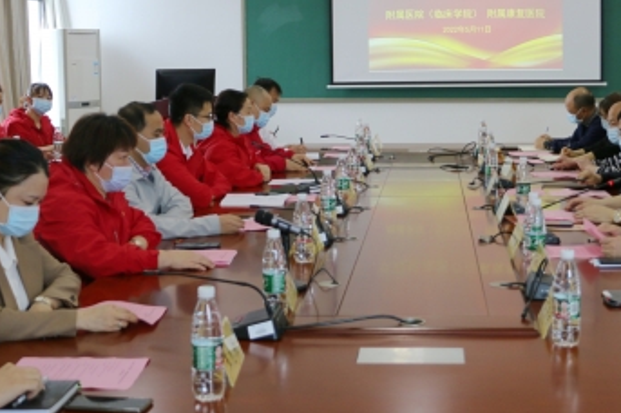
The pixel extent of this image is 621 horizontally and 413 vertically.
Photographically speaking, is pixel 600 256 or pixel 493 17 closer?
pixel 600 256

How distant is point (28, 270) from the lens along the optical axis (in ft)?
8.71

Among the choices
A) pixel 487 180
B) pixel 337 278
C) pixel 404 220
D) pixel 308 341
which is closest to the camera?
pixel 308 341

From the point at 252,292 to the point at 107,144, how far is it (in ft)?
2.48

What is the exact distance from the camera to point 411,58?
8953mm

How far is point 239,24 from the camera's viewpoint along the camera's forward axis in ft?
30.2

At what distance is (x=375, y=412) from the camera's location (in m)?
1.78

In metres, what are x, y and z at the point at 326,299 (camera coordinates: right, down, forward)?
(0.05, 0.25, 2.62)

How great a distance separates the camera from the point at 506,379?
6.32 ft

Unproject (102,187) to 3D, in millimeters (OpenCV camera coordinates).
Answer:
(-670, -64, 3219)

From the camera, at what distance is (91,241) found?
2.95m

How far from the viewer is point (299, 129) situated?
9267mm

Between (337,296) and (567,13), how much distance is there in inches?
266

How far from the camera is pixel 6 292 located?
8.23 ft

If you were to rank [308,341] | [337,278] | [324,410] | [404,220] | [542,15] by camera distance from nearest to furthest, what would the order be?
1. [324,410]
2. [308,341]
3. [337,278]
4. [404,220]
5. [542,15]

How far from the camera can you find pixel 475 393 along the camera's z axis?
6.08 ft

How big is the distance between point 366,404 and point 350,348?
0.36 meters

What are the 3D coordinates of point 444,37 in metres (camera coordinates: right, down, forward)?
(1.25, -1.58, 8.90)

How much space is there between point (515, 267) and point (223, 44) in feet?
22.0

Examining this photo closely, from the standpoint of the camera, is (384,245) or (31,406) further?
(384,245)

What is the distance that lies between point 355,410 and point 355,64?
24.4 ft

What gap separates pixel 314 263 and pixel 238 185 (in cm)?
217

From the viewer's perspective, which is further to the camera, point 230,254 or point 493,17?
point 493,17
